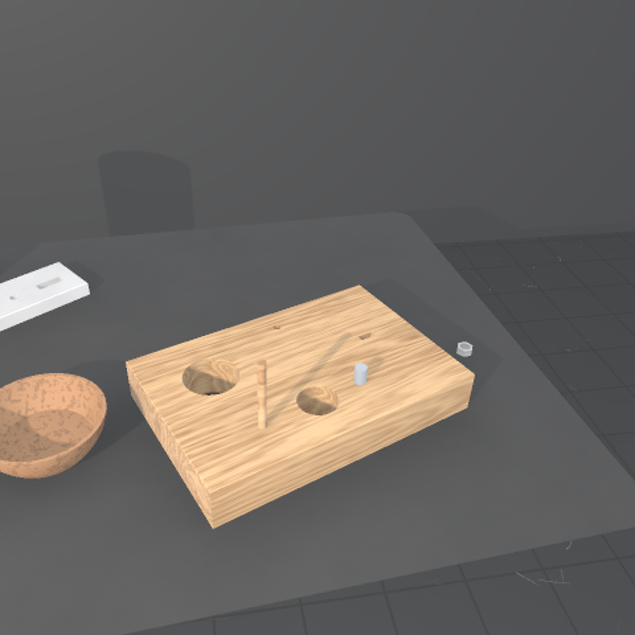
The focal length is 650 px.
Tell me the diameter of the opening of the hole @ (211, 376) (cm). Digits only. 3
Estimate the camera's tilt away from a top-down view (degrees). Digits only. 55
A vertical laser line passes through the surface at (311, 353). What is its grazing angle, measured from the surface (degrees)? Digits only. 90
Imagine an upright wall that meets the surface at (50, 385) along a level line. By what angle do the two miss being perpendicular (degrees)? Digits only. 72
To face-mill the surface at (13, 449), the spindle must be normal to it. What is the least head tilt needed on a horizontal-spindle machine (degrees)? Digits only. 90
